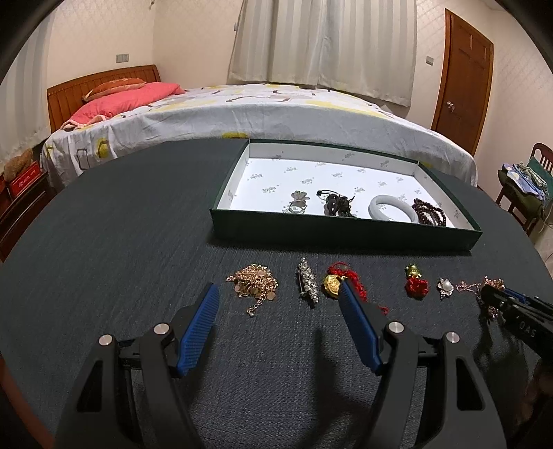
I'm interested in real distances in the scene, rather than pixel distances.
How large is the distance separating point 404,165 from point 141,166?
1.696 ft

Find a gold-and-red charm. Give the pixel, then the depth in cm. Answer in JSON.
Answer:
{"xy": [333, 283], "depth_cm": 15.7}

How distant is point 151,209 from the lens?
0.23 meters

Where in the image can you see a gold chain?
(254, 285)

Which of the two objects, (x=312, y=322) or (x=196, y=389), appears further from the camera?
(x=312, y=322)

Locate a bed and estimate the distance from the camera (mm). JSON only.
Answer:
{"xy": [262, 114], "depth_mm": 505}

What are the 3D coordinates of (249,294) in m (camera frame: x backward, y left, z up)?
(-0.156, 0.022, -0.047)

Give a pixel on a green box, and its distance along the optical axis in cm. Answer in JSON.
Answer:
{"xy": [346, 238], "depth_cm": 19.0}

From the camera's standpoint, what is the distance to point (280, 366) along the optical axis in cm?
11.5

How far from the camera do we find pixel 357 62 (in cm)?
125.5

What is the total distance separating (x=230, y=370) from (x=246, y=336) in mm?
27

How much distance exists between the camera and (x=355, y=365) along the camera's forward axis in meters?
0.11

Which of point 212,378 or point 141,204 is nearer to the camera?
point 212,378

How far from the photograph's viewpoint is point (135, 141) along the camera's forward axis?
0.54m

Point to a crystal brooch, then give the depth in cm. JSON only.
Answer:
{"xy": [307, 283], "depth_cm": 15.7}

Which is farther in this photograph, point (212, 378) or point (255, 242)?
point (255, 242)

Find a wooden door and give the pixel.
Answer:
[463,86]

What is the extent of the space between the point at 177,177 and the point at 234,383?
30.4 cm

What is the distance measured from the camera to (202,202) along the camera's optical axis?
24.8cm

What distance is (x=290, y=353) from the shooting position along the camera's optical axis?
0.12m

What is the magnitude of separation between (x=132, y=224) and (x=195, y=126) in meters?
0.44

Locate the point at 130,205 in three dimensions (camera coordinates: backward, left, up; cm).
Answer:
(-24.1, 20.6, 3.7)

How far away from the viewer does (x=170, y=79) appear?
149.1cm
